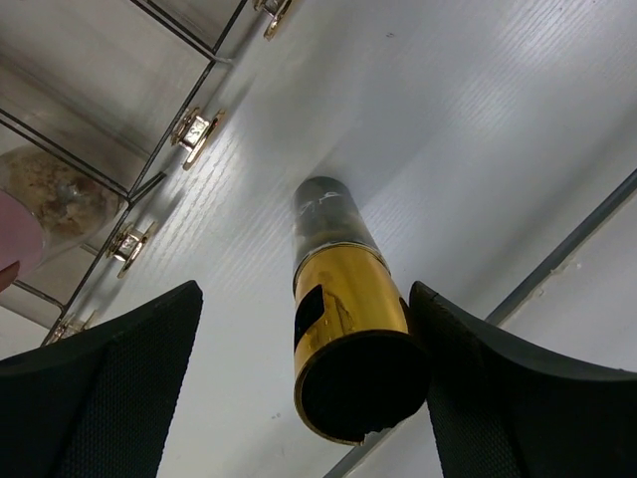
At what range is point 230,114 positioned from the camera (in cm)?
24.0

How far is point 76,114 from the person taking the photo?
0.23m

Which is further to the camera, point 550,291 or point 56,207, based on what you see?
point 550,291

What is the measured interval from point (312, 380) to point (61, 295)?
0.827 ft

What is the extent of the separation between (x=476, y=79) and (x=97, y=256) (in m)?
0.27

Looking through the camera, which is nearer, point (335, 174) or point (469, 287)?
point (335, 174)

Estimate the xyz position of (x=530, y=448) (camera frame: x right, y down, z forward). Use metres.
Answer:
(0.036, 0.035, 0.066)

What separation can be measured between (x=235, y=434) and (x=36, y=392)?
31.9cm

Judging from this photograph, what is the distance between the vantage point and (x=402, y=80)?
9.39 inches

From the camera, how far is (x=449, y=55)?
0.23 meters

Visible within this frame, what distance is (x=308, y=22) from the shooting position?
223mm

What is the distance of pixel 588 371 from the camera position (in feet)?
0.22

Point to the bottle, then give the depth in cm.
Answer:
(343, 329), 10.8 cm

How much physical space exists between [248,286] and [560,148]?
0.779 ft

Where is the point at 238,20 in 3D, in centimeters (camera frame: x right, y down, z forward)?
(-4.5, -12.6, 21.9)

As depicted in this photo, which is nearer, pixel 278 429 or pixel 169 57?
pixel 169 57

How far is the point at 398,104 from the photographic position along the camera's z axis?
244 mm

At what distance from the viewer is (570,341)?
1.064 ft
